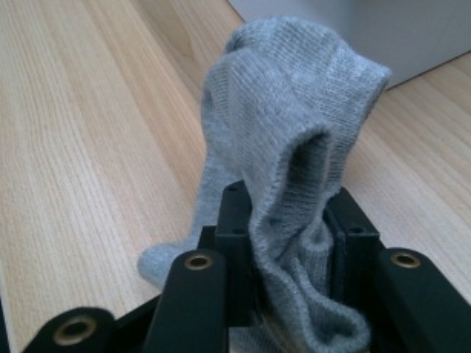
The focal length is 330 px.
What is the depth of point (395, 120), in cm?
15.8
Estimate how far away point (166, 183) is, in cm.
15.1
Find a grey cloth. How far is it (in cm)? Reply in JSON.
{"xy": [299, 143], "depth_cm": 7.0}
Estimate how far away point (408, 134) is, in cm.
15.4
